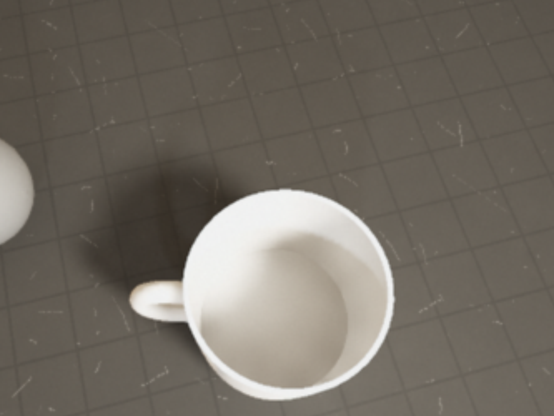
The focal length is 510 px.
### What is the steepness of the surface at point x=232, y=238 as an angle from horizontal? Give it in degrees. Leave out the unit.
89

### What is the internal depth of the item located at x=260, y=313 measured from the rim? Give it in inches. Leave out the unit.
3.0

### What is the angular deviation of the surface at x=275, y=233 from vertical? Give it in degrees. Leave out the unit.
1

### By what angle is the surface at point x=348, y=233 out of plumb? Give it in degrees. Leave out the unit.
0

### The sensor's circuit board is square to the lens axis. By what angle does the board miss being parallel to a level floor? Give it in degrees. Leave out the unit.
24

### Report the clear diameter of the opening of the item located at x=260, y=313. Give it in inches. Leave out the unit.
3.4

